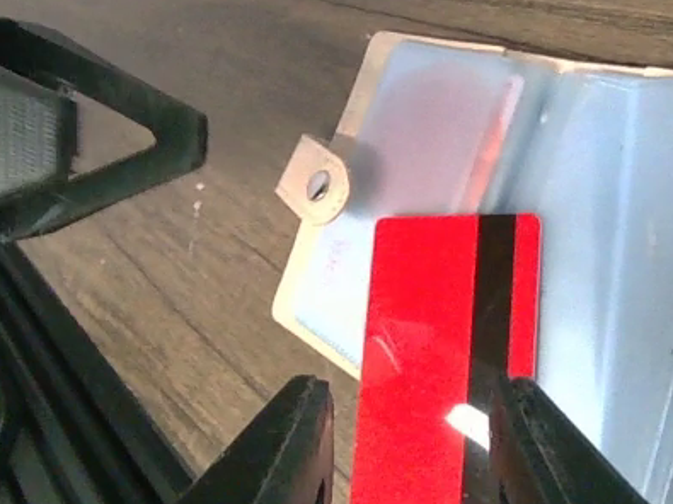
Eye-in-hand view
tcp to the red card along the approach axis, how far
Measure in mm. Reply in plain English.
73 mm.

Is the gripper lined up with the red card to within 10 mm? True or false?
false

